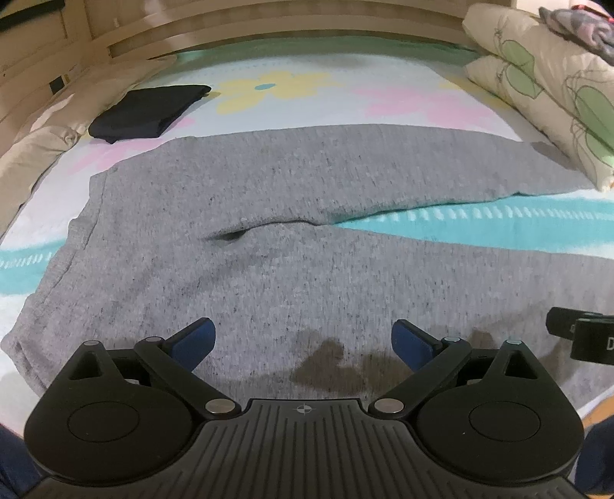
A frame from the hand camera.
Report the depth value at the folded dark garment seen at x=146, y=111.
About 520 mm

Depth estimate for the spot at pixel x=60, y=295, please.
About 226 mm

which is deeper the spot at pixel x=126, y=111 or the spot at pixel x=368, y=205
The spot at pixel x=126, y=111

